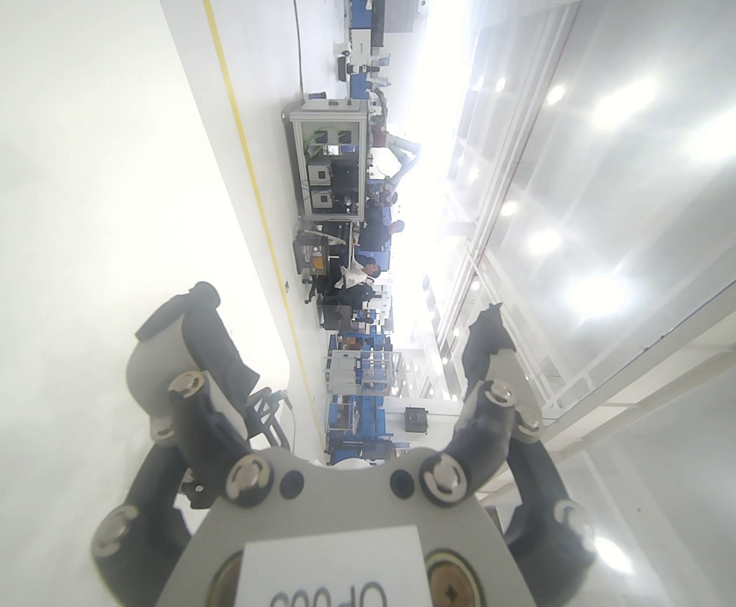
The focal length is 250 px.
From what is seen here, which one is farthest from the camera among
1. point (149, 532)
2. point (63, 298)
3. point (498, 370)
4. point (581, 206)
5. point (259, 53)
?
point (581, 206)

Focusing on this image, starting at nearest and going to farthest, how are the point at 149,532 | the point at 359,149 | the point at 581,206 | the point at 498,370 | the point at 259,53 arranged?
the point at 149,532 < the point at 498,370 < the point at 259,53 < the point at 359,149 < the point at 581,206

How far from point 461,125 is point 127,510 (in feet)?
27.424

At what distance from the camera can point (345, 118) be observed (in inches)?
102.82

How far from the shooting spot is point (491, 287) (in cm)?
578.7

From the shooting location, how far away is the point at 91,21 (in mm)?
239

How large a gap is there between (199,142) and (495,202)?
632.8 centimetres

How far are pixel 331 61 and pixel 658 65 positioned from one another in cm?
446.8

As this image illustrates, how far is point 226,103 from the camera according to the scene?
161.3 cm

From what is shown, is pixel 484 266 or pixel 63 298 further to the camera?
pixel 484 266

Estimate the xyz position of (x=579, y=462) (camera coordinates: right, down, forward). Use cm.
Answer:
(351.7, 251.0, 400.7)

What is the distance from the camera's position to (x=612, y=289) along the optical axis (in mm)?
2921

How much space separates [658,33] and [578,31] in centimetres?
159.6

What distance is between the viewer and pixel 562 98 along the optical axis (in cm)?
406.6

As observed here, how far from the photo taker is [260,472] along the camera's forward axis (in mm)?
67

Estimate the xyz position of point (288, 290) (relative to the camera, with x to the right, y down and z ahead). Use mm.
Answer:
(-811, -139, 3183)

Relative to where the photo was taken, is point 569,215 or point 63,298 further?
point 569,215

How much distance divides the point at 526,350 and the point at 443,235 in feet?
10.637

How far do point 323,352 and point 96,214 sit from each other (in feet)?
17.978

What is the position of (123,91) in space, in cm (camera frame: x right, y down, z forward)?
(-24.7, -22.6, 27.5)

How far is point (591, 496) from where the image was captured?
3.859m

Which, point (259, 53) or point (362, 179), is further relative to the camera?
point (362, 179)

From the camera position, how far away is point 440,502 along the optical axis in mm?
63
